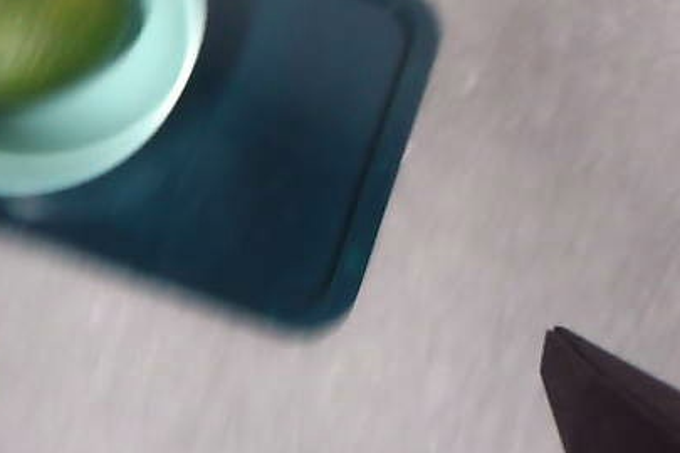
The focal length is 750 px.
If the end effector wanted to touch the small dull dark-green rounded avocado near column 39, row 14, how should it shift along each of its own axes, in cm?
It's 7.8 centimeters left, 2.9 centimeters up and 16.0 centimeters forward.

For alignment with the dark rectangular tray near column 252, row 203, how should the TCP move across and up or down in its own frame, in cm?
The alignment correction needed for the dark rectangular tray near column 252, row 203 in gripper coordinates is 0.5 centimeters left and 5.1 centimeters down.

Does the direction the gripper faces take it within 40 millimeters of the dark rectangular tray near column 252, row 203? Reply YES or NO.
NO.

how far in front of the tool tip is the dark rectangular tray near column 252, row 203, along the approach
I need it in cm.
17.9 centimeters along the approach axis.

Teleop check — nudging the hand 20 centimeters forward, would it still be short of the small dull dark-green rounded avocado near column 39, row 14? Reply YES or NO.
NO.

